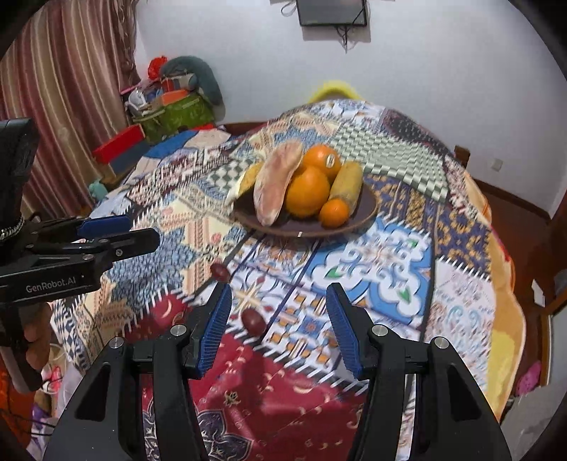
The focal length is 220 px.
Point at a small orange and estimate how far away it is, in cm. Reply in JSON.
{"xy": [333, 215], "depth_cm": 23.0}
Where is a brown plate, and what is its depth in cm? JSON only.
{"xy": [367, 209], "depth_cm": 25.5}
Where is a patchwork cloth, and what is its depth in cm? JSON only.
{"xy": [276, 396], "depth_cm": 13.3}
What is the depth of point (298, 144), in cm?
22.9
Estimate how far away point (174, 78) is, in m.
1.231
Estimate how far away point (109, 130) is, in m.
1.229
